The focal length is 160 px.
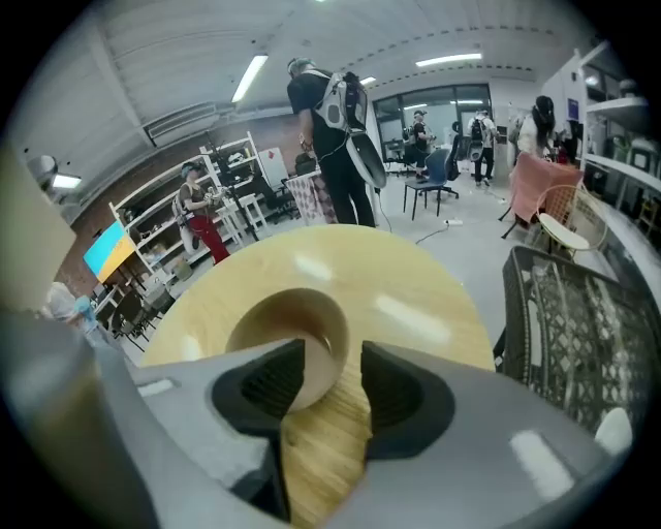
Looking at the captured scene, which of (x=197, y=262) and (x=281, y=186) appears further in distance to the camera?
(x=281, y=186)

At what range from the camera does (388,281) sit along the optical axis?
21.1 cm

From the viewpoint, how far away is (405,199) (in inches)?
77.24

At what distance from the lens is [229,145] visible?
2.285 m

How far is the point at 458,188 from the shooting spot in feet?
8.013

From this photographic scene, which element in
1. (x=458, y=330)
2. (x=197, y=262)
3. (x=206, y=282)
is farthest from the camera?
(x=197, y=262)

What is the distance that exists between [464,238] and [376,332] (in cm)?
172.6

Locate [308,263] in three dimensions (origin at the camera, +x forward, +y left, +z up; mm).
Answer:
(292, 45, -2)

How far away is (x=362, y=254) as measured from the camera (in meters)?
0.271

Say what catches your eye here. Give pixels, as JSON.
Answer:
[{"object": "mesh chair", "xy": [578, 311]}, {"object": "bowl", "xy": [287, 323]}]

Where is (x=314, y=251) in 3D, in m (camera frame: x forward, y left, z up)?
(0.320, 0.037, 0.024)

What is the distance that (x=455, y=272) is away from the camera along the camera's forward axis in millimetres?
1015

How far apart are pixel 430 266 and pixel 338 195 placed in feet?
3.887

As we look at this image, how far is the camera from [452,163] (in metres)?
1.795

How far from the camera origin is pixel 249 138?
2.456m

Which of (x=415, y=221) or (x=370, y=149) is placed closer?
(x=370, y=149)

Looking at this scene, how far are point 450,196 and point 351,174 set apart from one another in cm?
219.9

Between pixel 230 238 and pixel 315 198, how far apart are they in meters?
2.820
